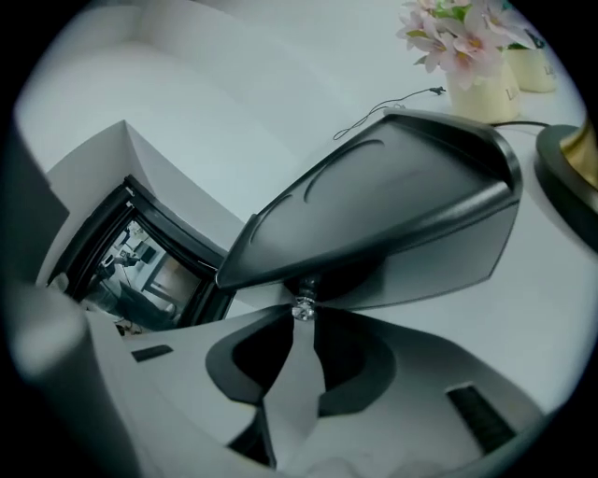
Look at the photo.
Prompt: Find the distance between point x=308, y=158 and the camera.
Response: 68.7 centimetres.

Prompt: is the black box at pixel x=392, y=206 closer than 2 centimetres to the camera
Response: No.

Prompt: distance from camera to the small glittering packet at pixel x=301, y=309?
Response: 10.1 centimetres.

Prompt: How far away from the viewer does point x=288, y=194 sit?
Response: 18.3 centimetres.

